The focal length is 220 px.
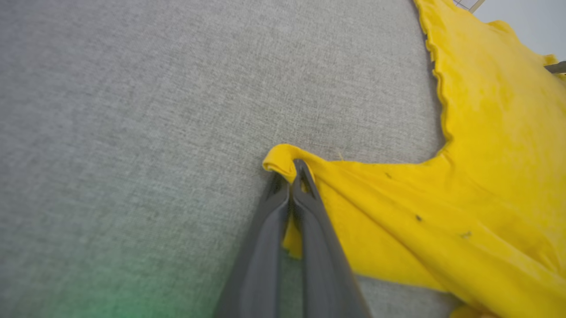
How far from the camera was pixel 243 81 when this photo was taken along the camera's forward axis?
0.337 feet

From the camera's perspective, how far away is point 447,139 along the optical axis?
4.84 inches

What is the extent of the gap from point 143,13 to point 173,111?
0.199ft

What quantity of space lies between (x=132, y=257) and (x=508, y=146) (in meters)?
0.200

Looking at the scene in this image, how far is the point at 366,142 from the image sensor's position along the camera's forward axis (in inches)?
4.26

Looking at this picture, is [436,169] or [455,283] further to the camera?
[436,169]

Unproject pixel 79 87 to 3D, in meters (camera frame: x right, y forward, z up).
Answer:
(-0.081, 0.083, 0.026)

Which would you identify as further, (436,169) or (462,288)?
(436,169)

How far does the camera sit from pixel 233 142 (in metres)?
0.090

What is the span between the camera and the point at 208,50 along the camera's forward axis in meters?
0.105

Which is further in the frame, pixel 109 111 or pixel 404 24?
pixel 404 24

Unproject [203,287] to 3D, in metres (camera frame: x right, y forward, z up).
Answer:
(-0.027, 0.071, -0.046)

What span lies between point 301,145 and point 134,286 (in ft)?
0.259

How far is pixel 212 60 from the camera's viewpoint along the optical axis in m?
0.103

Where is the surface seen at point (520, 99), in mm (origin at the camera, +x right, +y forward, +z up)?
(174, 149, 38)

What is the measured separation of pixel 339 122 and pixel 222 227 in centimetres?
7.3

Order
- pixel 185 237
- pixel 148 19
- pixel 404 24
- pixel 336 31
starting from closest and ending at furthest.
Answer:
pixel 185 237
pixel 148 19
pixel 336 31
pixel 404 24

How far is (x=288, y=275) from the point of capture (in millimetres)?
77

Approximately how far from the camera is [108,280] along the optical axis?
2.56 inches

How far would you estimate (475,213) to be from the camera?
0.101 metres

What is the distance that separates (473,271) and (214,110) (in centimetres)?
12.6

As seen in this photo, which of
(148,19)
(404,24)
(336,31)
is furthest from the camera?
(404,24)
